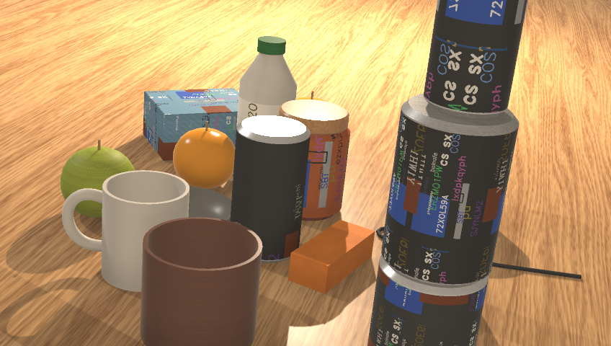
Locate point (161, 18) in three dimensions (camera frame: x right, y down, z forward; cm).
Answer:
(-26.8, -28.8, 169.2)

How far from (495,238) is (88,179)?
41.6 centimetres

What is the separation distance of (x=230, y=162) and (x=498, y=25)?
0.467 metres

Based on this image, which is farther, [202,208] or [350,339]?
[202,208]

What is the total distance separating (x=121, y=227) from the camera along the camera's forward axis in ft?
2.417

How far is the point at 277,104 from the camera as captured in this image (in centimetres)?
95.8

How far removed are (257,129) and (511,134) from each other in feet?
0.966

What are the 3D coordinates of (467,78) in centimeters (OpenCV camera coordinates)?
(9.6, -5.6, 54.0)

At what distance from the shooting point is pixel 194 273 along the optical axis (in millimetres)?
639

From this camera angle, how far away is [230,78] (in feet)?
4.487

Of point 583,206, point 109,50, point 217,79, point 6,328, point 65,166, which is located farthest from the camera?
point 109,50

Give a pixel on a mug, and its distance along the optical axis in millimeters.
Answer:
(128, 219), 732 millimeters

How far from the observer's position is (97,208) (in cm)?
85.1

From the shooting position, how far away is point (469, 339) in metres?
0.605

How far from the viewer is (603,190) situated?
107.6 centimetres

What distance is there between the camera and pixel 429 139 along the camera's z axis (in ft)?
1.791

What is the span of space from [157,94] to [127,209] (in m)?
0.372

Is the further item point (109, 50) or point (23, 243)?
point (109, 50)
